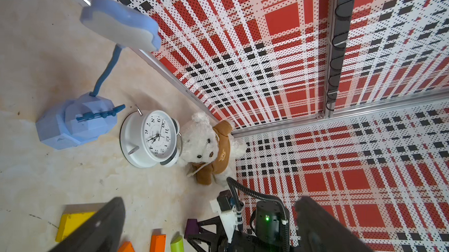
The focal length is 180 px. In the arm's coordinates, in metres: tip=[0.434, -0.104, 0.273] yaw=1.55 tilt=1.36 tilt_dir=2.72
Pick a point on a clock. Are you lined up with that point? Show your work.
Clock: at (150, 130)
Where the gripper would land if lowered vertically: (2, 229)
Error right in the picture ~ 0.123 m
Error up in the picture ~ 0.164 m
Picture right, in the arm's axes = (cos(yaw), sin(yaw)) = (cos(1.55), sin(1.55)) = (0.021, 1.000)
Picture up, in the arm's axes = (-sin(yaw), cos(yaw)) = (-1.000, 0.021)
Move = error right * picture right + error up * picture up = 0.123 * (0.021, 1.000) + 0.164 * (-1.000, 0.021) = (-0.161, 0.126) m
Goal = tip + move = (0.434, -0.104) + (-0.161, 0.126) = (0.273, 0.022) m
Distance to move = sqrt((-0.161)**2 + 0.126**2) = 0.204 m
Lined up (within 0.02 m)? 0.204 >= 0.02, so no
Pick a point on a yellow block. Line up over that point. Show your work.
Yellow block: at (71, 221)
Where the gripper would land if lowered vertically: (2, 229)
Error right in the picture ~ 0.059 m
Error up in the picture ~ 0.012 m
Picture right, in the arm's axes = (cos(yaw), sin(yaw)) = (cos(1.55), sin(1.55)) = (0.021, 1.000)
Picture up, in the arm's axes = (-sin(yaw), cos(yaw)) = (-1.000, 0.021)
Move = error right * picture right + error up * picture up = 0.059 * (0.021, 1.000) + 0.012 * (-1.000, 0.021) = (-0.011, 0.059) m
Goal = tip + move = (0.434, -0.104) + (-0.011, 0.059) = (0.423, -0.045) m
Distance to move = sqrt((-0.011)**2 + 0.059**2) = 0.060 m
Lined up to begin with (within 0.02 m)? 0.060 >= 0.02, so no
